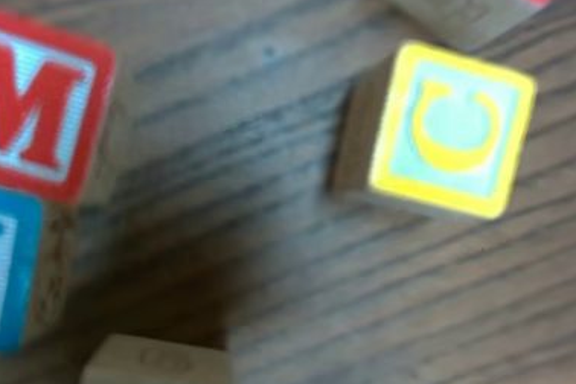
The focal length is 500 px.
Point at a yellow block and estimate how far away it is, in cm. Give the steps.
Position in the image: (460, 99)
Edge pixels: (432, 204), (470, 58)
Size in pixels = √((470 - 432)² + (204 - 58)²) = 151 px
Real size ≈ 3.0 cm
Depth = focal length · real size / size in pixels = 500 · 3.0 / 151 = 9.9 cm
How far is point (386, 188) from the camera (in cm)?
9.9
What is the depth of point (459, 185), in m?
0.101
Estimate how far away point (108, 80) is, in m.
0.091
